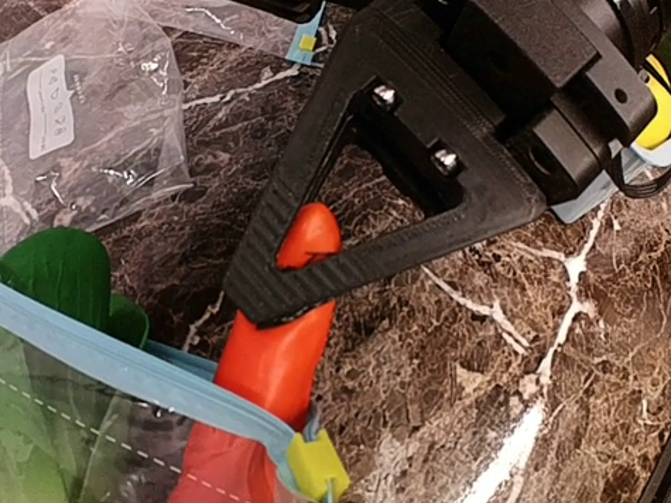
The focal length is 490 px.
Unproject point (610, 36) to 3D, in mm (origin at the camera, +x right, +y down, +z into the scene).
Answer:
(78, -61, 113)

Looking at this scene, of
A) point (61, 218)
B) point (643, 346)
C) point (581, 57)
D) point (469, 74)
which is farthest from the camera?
point (643, 346)

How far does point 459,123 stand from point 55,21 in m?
0.32

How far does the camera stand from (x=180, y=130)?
0.26 metres

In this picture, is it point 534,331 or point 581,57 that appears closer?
point 581,57

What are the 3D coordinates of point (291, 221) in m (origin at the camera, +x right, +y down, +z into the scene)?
(-0.011, -0.008, 0.124)

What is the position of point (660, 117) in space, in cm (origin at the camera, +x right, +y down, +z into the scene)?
(17.7, -7.4, 21.7)

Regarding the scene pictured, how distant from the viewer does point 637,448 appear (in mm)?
218

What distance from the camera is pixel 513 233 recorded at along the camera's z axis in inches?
10.62

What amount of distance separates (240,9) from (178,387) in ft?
0.98

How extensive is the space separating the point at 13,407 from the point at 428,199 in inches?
5.51

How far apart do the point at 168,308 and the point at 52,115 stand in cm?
14.0

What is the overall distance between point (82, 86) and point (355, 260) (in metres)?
0.23

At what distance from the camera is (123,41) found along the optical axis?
0.27 m

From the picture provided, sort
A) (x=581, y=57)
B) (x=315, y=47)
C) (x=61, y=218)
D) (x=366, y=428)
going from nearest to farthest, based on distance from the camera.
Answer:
(x=581, y=57), (x=366, y=428), (x=61, y=218), (x=315, y=47)

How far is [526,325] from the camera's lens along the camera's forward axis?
0.798 feet

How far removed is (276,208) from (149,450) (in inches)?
2.90

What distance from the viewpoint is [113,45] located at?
270 mm

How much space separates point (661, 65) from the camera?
0.27 meters

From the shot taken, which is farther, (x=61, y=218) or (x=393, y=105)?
(x=61, y=218)

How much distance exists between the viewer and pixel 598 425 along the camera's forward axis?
22.1 centimetres

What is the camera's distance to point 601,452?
215 millimetres
